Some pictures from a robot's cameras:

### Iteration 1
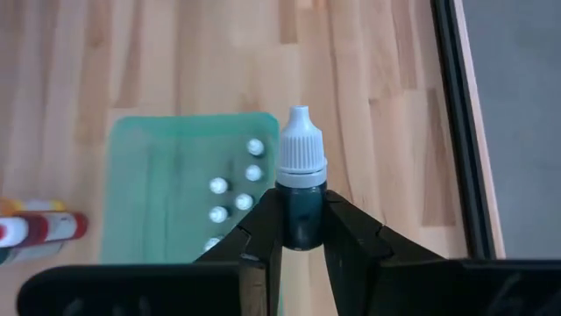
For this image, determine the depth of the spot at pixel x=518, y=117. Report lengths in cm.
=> about 119.5 cm
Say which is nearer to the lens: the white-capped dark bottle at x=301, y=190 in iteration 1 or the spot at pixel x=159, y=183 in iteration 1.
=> the white-capped dark bottle at x=301, y=190 in iteration 1
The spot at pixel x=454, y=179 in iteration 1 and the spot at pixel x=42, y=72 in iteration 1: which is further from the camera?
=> the spot at pixel x=42, y=72 in iteration 1

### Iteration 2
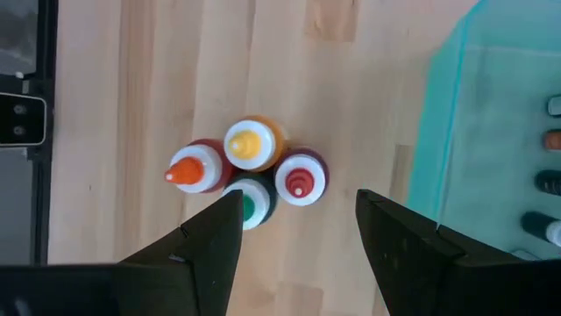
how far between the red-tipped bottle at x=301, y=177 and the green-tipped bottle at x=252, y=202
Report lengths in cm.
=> about 3.0 cm
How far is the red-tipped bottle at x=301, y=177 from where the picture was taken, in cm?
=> about 15.1 cm

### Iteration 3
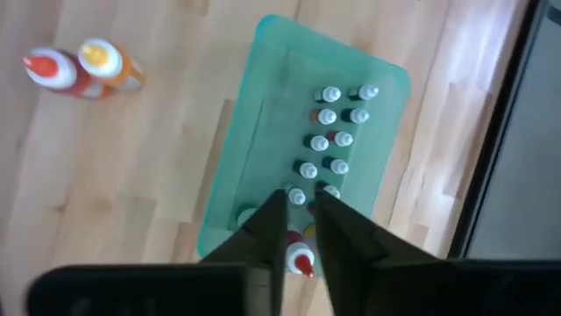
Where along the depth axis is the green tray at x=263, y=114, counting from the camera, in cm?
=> about 35.2 cm
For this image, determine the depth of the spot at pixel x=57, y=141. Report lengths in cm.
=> about 29.6 cm
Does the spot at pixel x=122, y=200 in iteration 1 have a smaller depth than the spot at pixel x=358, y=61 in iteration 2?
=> no

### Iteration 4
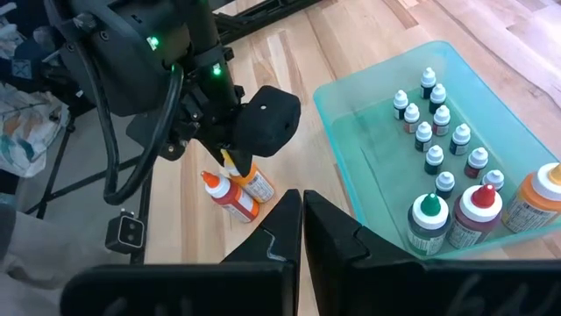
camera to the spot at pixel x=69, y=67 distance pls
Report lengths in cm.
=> about 18.3 cm
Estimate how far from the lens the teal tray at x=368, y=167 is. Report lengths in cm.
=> about 38.7 cm
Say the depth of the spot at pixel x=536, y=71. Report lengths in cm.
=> about 37.0 cm
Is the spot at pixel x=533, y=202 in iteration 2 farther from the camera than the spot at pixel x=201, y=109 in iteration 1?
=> no
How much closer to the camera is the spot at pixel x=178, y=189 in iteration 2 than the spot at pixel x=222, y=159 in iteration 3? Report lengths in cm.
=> 8.2 cm
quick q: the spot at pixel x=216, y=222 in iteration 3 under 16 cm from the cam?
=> no
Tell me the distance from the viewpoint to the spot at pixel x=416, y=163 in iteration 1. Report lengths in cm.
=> about 34.9 cm
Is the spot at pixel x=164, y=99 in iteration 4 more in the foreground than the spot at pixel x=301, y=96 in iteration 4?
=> yes
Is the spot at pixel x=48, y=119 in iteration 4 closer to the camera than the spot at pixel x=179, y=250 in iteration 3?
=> no
